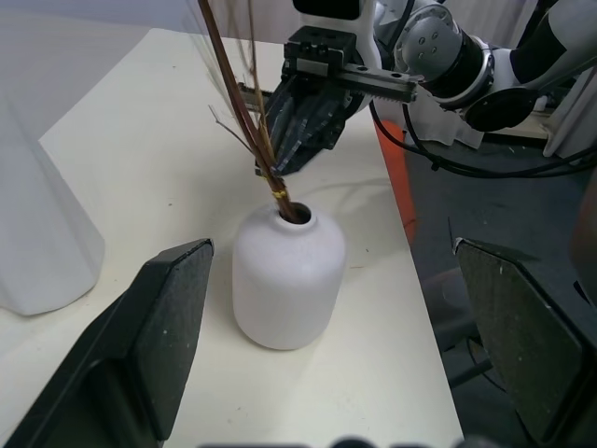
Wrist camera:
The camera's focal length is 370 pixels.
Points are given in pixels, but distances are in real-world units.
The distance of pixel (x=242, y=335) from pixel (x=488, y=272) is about 199 millimetres.
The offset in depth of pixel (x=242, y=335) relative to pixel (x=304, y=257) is 49 millimetres.
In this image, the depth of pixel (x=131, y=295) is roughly 69 millimetres.
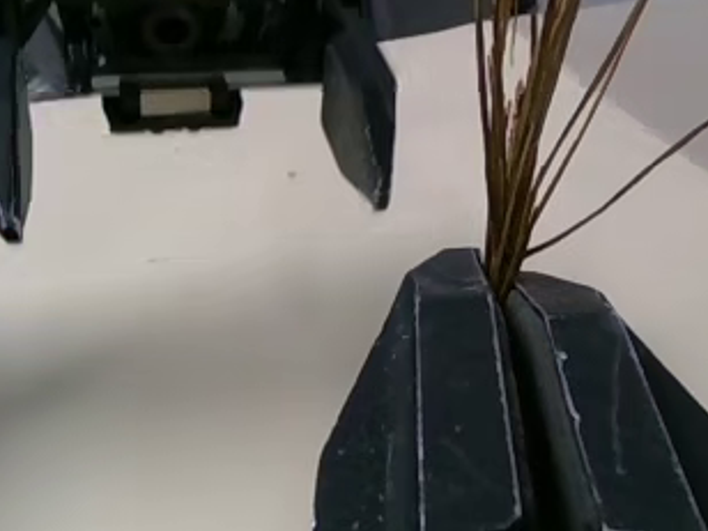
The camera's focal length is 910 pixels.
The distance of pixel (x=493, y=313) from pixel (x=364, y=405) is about 14 millimetres.
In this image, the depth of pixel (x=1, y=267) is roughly 488 millimetres.
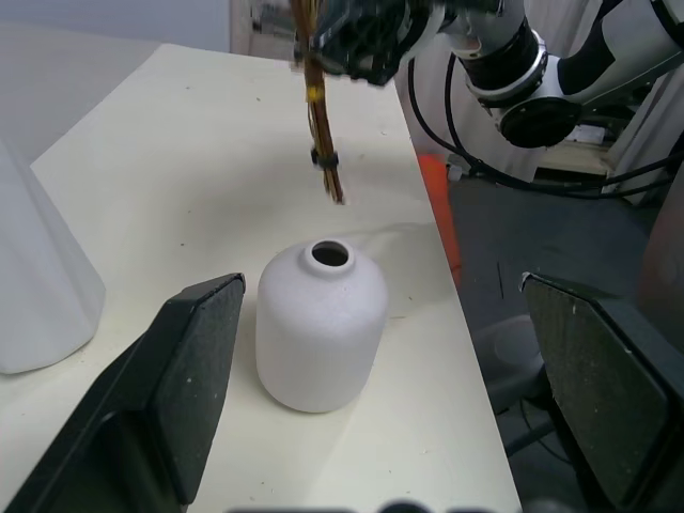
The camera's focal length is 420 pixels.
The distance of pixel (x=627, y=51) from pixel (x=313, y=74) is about 276 millimetres.
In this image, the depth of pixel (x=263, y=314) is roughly 209 millimetres.
